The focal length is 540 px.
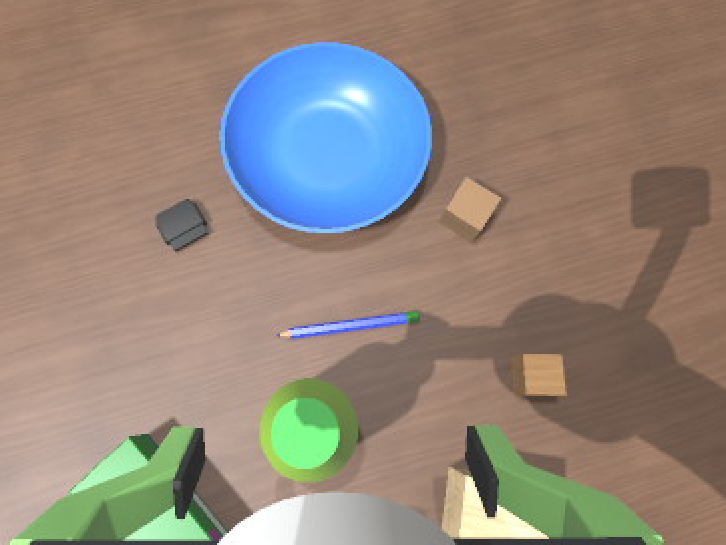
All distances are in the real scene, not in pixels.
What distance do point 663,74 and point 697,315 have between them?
19.3cm

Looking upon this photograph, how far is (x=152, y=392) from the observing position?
0.36 metres

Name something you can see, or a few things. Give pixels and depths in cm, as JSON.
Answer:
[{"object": "bowl", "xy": [325, 138], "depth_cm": 40.7}, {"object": "bottle", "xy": [309, 430], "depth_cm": 24.2}, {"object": "plug", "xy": [181, 223], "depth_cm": 37.9}, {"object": "pencil", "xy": [351, 325], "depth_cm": 37.2}, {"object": "block", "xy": [538, 374], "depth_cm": 35.3}]

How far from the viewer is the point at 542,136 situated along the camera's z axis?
422mm

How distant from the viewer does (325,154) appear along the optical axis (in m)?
0.40

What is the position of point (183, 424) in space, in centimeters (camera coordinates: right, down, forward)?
(-11.9, 10.0, 35.7)

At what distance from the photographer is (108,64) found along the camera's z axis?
416 mm

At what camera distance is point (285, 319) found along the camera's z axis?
0.38 meters

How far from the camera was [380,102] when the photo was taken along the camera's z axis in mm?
407

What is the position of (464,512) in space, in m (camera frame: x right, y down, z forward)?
(0.055, 0.131, 0.309)

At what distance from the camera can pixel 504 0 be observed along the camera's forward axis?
0.45 meters

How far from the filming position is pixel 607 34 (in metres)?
0.45

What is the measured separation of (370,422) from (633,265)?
21.8 cm
